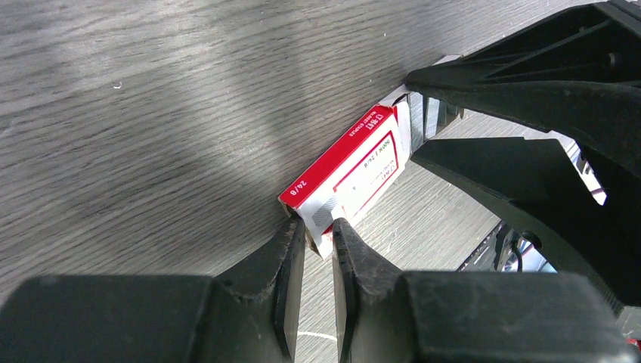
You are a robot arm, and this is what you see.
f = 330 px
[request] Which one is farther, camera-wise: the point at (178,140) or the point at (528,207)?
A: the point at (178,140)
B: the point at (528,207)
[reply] B: the point at (528,207)
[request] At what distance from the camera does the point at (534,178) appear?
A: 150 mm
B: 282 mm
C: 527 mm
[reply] A: 150 mm
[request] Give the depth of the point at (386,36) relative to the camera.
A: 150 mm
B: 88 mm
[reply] A: 150 mm
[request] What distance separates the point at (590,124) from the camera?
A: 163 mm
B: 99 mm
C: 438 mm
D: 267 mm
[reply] B: 99 mm
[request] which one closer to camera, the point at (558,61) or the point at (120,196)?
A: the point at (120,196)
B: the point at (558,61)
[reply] A: the point at (120,196)
